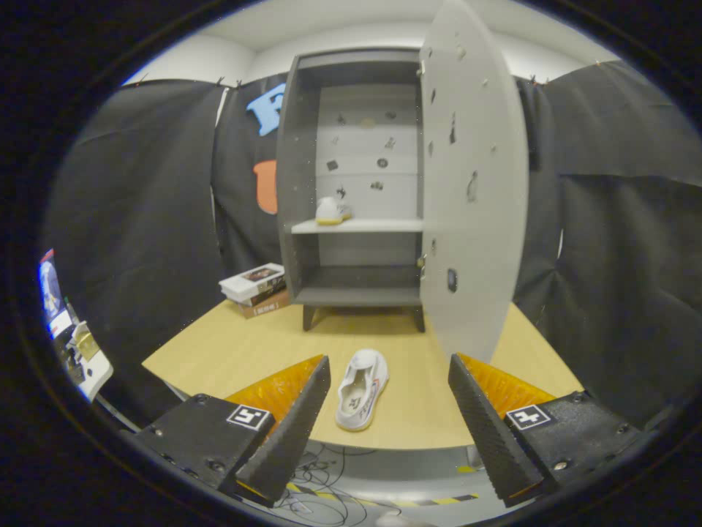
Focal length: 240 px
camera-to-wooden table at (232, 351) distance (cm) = 56
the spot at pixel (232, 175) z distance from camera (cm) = 108
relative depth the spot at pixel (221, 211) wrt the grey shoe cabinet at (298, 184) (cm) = 51
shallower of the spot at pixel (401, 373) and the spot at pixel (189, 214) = spot at pixel (401, 373)
